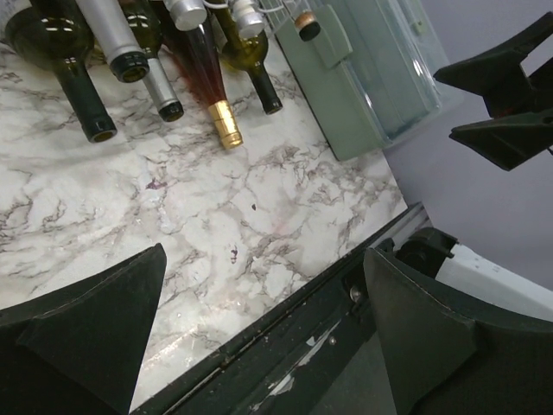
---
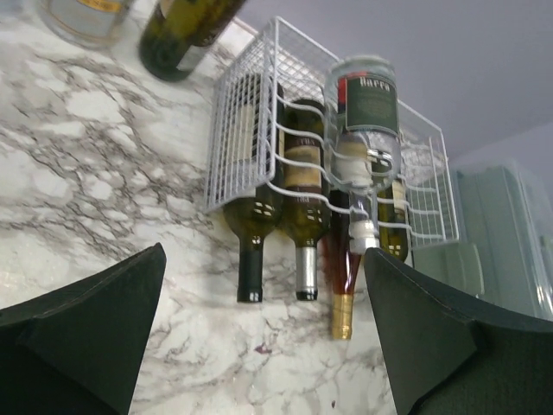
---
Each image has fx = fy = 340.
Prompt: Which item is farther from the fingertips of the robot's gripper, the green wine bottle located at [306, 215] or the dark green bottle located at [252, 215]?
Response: the green wine bottle

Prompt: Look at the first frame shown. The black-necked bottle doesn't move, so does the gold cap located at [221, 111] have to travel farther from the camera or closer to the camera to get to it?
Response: closer

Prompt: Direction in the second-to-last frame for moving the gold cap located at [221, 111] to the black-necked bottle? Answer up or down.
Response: up

